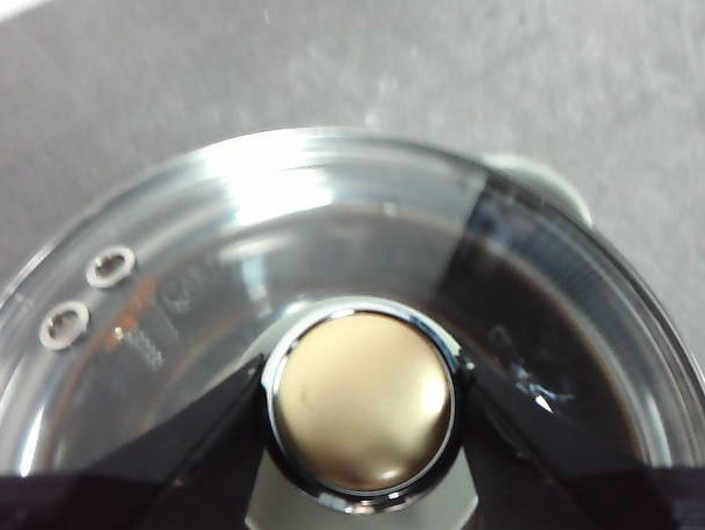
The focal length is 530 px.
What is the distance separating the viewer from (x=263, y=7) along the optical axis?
467 mm

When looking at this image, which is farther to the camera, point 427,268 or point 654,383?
point 427,268

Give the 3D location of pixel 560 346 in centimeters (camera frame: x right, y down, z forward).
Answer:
(7.9, 3.1, 20.2)

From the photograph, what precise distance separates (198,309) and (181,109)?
249 mm

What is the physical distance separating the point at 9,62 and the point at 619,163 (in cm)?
48.2

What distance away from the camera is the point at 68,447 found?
18.1 cm

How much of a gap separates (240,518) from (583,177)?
376 mm

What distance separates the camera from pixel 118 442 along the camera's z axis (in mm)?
194

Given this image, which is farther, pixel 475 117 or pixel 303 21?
pixel 303 21

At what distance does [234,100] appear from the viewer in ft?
1.360

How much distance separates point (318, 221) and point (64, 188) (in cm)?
23.9

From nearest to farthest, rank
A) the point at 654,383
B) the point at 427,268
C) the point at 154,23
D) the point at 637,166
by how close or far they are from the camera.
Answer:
the point at 654,383 < the point at 427,268 < the point at 637,166 < the point at 154,23

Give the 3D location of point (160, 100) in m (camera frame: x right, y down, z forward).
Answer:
(-0.147, -0.126, 0.410)

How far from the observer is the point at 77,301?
0.193 m

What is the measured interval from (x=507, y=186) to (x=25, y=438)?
0.195 metres

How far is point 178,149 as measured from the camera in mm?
389

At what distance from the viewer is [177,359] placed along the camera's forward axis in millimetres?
207

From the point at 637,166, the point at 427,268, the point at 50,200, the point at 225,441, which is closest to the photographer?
the point at 225,441

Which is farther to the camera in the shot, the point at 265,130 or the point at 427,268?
the point at 265,130

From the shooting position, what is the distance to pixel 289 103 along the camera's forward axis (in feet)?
1.368

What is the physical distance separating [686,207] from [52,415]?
420 mm

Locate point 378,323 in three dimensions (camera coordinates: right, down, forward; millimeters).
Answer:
(6, 13, 116)

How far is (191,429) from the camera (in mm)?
92
